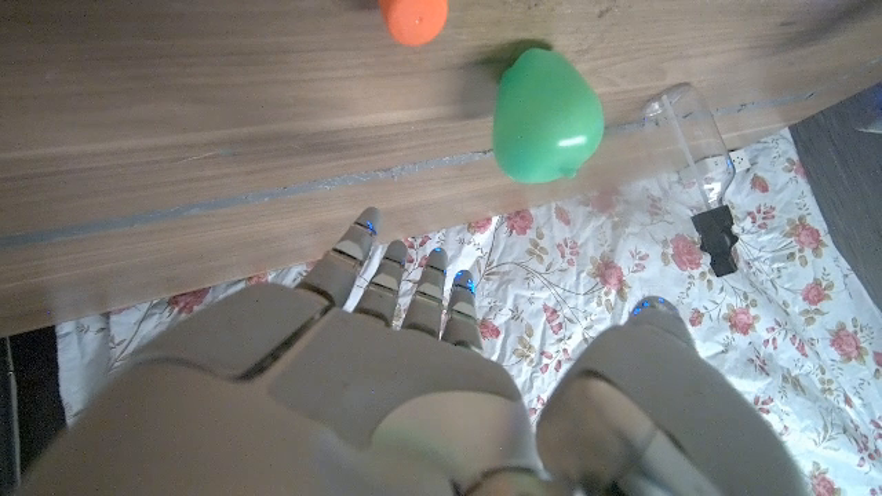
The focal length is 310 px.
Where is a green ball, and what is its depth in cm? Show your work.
Location: (547, 113)
Opposite edges: (499, 79), (583, 164)
Span in the image = √((583 − 499)² + (164 − 79)²) = 120 px
True span ≈ 7.5 cm
Distance = focal length × true span / span in the image = 310 × 7.5 / 120 = 19.4 cm
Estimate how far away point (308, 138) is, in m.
0.211
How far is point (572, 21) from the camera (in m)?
0.186
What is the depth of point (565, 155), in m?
0.190
